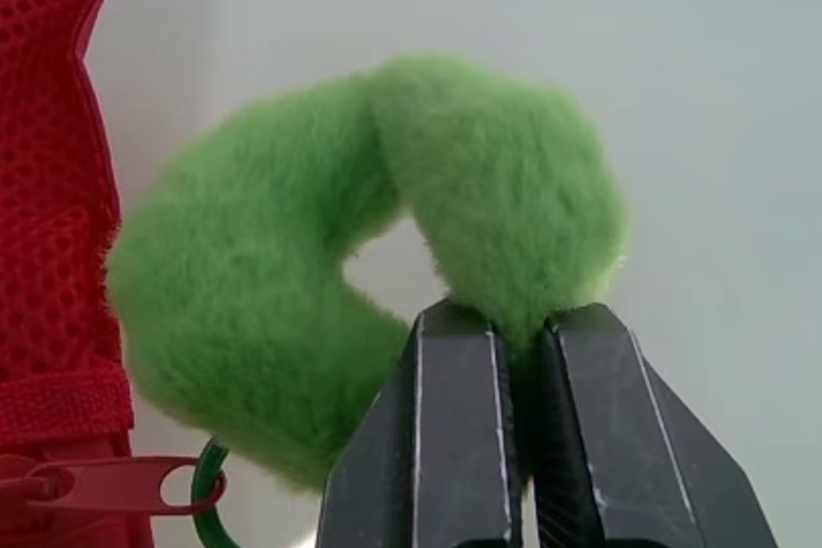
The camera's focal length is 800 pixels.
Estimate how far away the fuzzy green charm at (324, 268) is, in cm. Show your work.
Physical size ≈ 6.0 cm
Edges: (144, 392), (569, 101)
Size in the image = √((569 − 144)² + (392 − 101)²) = 515 px
Distance = focal length × physical size ÷ size in the image = 800 × 6.0 ÷ 515 = 9.3 cm
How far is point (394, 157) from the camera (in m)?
0.10
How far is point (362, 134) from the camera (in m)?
0.10
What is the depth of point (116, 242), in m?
0.10
